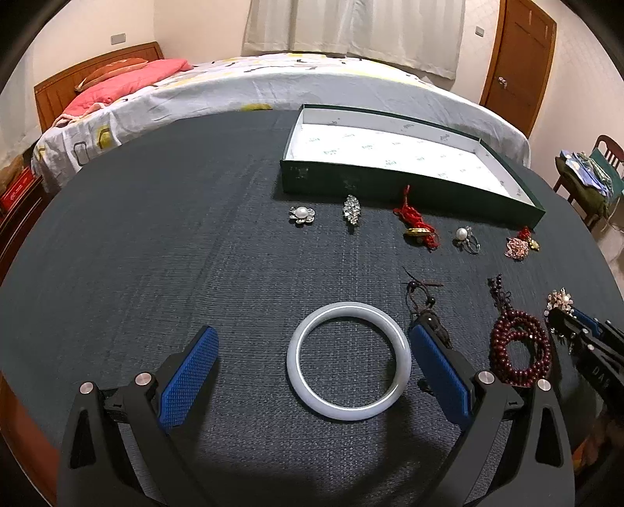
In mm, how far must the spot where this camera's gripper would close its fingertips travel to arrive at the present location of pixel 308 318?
5

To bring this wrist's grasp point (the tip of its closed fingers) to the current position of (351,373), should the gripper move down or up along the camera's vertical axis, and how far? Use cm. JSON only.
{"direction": "down", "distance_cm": 2.6}

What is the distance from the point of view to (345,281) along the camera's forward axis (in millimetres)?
158

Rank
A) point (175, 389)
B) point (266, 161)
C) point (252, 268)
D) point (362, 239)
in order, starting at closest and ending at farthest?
point (175, 389), point (252, 268), point (362, 239), point (266, 161)

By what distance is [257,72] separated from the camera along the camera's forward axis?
18.35 inches

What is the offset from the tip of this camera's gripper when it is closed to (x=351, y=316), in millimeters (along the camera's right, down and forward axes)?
(22, -2, 10)

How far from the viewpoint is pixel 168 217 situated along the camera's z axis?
19.2cm

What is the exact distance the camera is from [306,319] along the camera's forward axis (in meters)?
0.133

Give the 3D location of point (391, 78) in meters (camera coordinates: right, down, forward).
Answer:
(0.196, -0.468, 0.458)

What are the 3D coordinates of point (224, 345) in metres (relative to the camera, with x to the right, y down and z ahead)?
(-0.052, 0.049, 0.125)

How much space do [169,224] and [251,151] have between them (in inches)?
5.93

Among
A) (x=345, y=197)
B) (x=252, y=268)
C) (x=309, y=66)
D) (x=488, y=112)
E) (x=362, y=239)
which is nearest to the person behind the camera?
(x=252, y=268)

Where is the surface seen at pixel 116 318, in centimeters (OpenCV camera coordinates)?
(-14.4, 4.2, 12.5)

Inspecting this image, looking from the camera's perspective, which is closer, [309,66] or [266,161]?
[266,161]

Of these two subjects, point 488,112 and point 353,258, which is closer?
point 353,258

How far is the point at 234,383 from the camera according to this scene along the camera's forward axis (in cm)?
11.2

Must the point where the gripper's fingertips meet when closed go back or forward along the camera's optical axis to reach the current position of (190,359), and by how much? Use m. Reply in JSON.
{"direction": "back", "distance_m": 0.049}

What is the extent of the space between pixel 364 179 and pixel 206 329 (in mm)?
167

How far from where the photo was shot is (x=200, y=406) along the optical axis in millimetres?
101

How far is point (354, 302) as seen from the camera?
14.2cm

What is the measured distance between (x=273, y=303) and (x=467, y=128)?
0.663m

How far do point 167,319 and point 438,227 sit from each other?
231 mm

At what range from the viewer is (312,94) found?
1.518ft

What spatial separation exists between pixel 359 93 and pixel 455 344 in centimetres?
55.4

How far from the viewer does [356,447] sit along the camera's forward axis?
9.3 cm

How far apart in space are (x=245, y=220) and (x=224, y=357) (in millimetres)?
113

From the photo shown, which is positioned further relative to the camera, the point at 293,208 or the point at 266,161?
the point at 266,161
